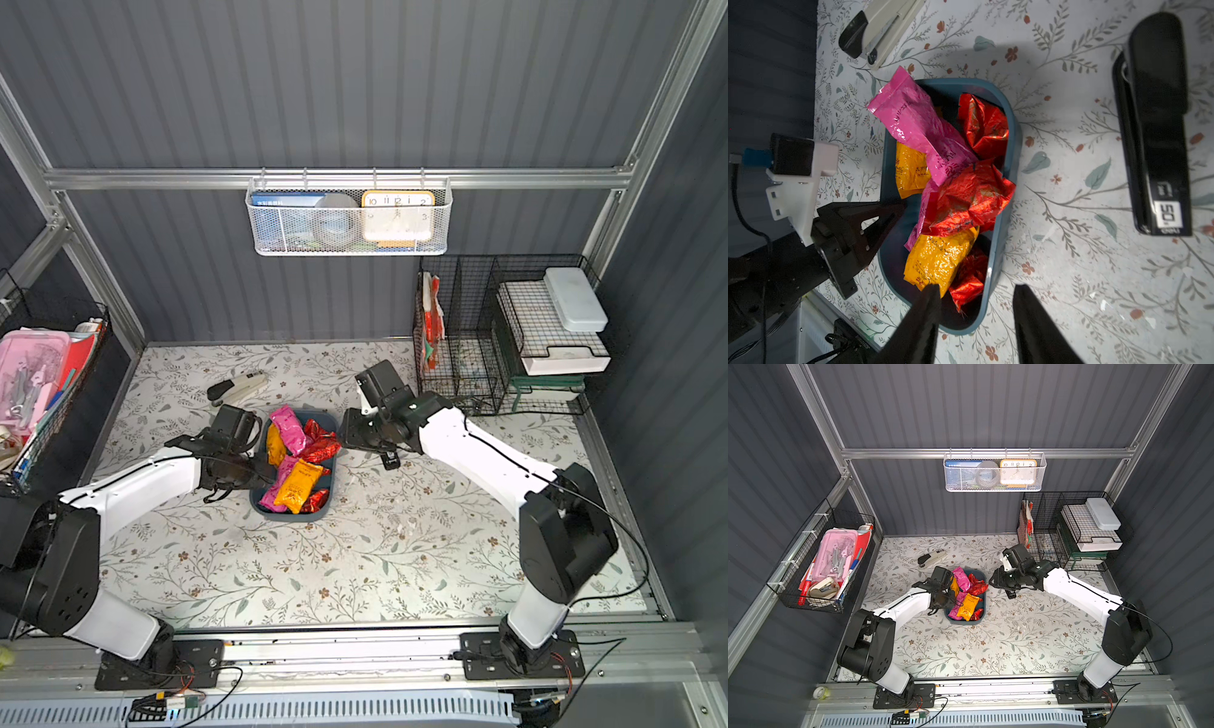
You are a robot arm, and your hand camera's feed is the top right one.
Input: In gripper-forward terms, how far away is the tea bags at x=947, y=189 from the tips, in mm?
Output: 110 mm.
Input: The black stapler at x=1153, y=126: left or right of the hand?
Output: Right.
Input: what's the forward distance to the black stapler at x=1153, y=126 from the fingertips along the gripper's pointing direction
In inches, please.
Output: 3.2 in.
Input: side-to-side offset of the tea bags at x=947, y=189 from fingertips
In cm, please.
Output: 3.1 cm left.
